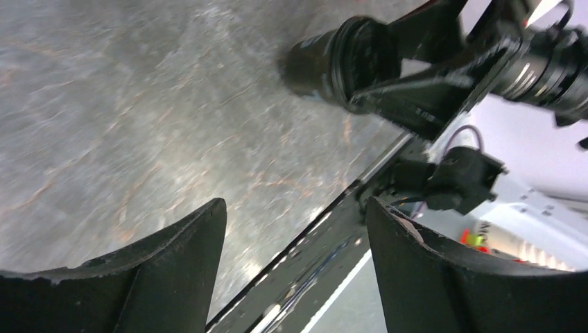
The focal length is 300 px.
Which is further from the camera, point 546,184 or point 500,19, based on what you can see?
point 546,184

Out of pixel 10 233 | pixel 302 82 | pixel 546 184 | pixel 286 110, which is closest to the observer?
pixel 10 233

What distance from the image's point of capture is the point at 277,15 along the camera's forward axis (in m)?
0.34

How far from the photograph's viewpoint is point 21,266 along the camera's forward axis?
21.9 cm

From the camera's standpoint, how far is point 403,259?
0.10 metres

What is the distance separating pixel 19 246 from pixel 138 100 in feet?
0.46

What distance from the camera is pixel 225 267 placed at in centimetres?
32.8

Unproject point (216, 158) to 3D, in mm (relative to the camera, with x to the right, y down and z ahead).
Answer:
(-84, -9, 307)

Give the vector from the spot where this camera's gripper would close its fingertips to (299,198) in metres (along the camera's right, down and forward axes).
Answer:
(0.003, 0.021, 0.235)

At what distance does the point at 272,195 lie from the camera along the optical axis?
35.7cm

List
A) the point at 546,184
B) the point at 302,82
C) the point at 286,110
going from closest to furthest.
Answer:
the point at 302,82, the point at 286,110, the point at 546,184

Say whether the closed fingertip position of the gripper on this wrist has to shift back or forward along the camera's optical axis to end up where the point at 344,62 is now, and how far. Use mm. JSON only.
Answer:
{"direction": "forward", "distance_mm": 108}

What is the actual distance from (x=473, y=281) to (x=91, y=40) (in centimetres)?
28.7

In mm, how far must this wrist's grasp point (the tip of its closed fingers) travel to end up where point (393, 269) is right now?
59

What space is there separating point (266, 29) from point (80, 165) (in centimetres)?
22.3

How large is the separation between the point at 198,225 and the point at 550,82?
0.28m

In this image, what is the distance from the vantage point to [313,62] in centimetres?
28.1

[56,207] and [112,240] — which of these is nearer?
[56,207]

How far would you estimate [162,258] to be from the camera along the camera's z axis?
0.08 m

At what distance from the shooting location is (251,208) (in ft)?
1.12

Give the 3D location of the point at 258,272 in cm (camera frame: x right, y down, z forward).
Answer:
(-4.8, 12.5, 35.7)

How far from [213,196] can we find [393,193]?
0.996ft

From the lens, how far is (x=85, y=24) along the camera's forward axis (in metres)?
0.23

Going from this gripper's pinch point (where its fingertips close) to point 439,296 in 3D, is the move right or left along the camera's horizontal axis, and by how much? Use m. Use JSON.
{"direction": "right", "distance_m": 0.036}

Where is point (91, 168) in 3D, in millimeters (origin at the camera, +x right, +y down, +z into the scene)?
(-167, 1, 240)

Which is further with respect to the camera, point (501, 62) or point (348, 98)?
point (348, 98)
